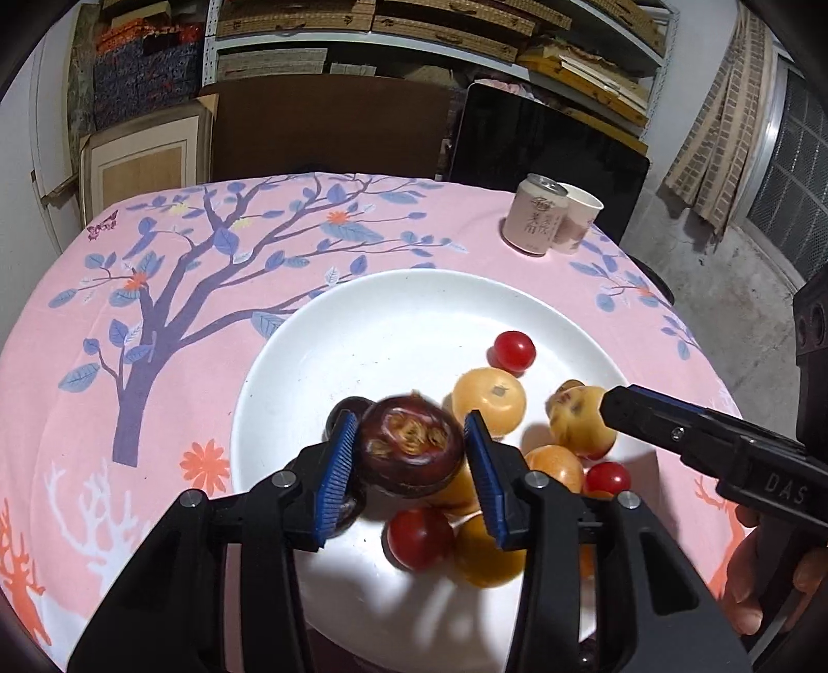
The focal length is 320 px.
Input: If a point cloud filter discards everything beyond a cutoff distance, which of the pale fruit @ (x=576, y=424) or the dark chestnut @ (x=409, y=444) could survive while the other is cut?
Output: the dark chestnut
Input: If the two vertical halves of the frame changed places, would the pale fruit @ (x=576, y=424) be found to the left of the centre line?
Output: yes
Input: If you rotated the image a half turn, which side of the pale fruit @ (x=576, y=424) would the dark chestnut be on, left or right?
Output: right
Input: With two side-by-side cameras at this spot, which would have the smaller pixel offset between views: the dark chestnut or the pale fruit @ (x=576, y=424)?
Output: the pale fruit
